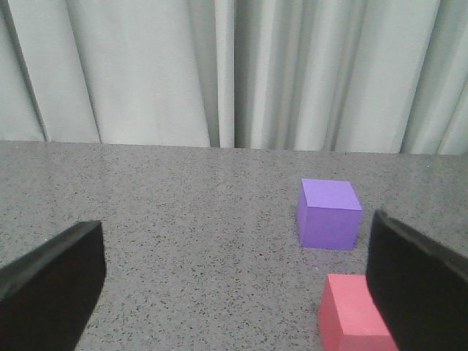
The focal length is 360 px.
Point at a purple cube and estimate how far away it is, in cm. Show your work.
Pixel: (329, 208)
Edge pixels: (326, 248), (331, 180)
Span in the image = √((331 − 326)² + (248 − 180)²) = 68 px
Real span ≈ 8.2 cm
Depth = focal length × real span ÷ span in the image = 360 × 8.2 ÷ 68 = 43.4 cm
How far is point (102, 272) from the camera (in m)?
0.093
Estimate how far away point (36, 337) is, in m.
0.067
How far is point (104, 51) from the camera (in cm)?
58.0
